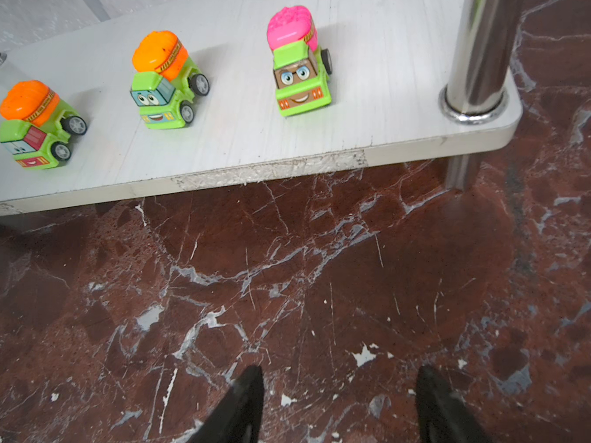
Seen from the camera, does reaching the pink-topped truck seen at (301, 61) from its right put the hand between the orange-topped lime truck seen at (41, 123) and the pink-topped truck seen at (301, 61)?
no
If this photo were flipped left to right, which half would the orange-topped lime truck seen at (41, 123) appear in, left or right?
right
